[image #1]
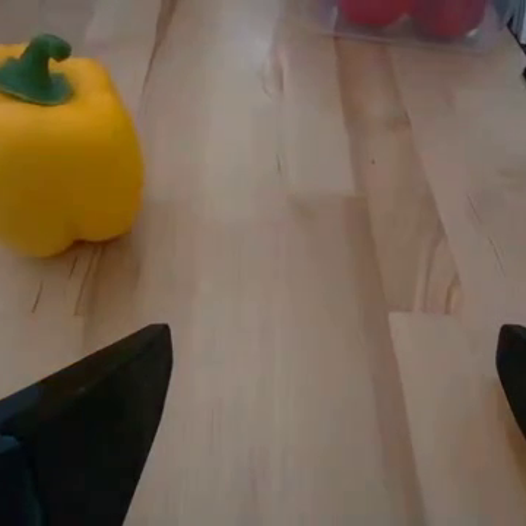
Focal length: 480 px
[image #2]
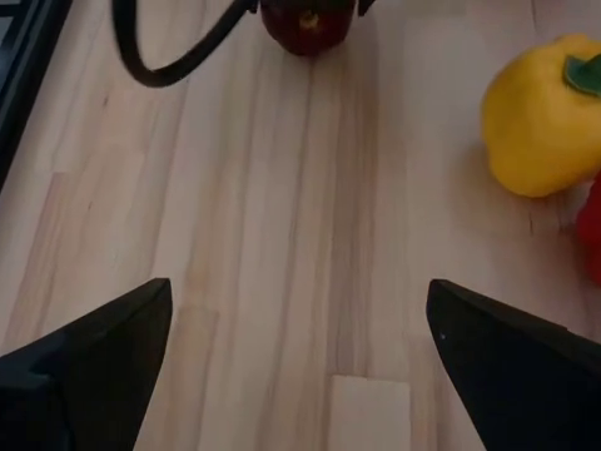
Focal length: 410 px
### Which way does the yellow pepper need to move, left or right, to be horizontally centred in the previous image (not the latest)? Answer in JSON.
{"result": "right"}

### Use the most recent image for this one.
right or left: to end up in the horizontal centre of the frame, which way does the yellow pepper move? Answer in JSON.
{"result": "left"}

